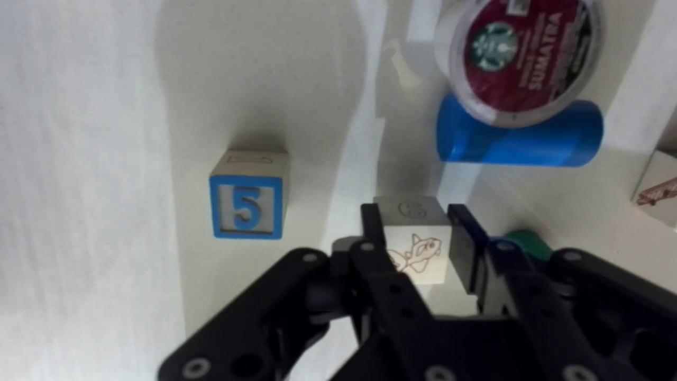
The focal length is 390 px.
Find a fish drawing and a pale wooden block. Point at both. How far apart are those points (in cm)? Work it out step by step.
Fish drawing: pixel (414, 260), depth ≈ 16.3 cm
Pale wooden block: pixel (250, 173), depth ≈ 15.4 cm
Gap across the image ≈ 7.6 cm
Depth gap = 16.3 - 15.4 = 0.9 cm
Total distance = √(gap across the image² + depth gap²) = √(7.6² + 0.9²) = 7.7 cm
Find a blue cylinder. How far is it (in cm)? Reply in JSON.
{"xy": [558, 143], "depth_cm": 15.1}
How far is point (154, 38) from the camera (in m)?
0.157
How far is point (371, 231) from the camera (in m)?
0.142
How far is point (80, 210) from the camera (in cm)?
18.9
